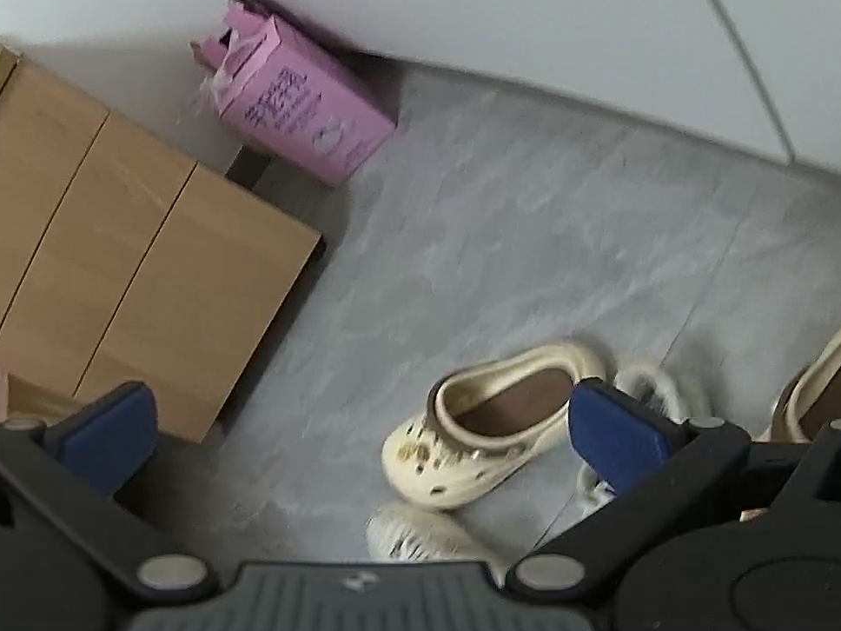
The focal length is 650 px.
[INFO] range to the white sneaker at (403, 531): 62.8 cm.
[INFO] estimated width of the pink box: 17.6 cm.
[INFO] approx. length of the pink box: 32.0 cm.
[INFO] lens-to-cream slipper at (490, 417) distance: 60.7 cm.
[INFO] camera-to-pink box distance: 93.8 cm.
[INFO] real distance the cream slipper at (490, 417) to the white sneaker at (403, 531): 15.6 cm.
